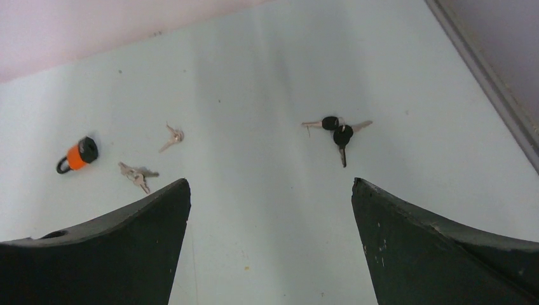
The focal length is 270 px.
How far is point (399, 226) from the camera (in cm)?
9.5
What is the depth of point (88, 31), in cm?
55.4
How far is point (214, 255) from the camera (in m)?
0.353
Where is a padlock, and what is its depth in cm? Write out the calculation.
Pixel: (83, 154)
Opposite edges: (59, 173), (95, 143)
Span in pixels = √((95 − 59)² + (173 − 143)²) = 47 px
Actual span ≈ 7.6 cm
Distance = focal length × actual span ÷ span in pixels = 270 × 7.6 ÷ 47 = 43.7 cm
